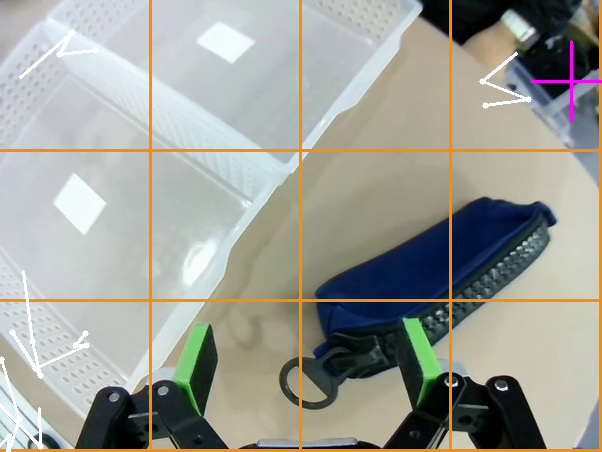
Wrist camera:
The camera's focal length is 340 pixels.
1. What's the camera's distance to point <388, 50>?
Estimated at 23.5 cm.
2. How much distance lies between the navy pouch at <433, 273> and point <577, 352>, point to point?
That's roughly 27.4 cm.
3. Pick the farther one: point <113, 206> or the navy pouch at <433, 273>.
Point <113, 206> sits farther back.
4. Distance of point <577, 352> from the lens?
Somewhere near 29.7 cm.
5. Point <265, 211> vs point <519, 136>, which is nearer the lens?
Should be point <265, 211>.
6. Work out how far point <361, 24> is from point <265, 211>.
About 21.5 cm, straight-line.
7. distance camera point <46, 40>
Close to 22.3 cm.
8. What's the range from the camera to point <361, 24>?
About 30.1 cm from the camera.
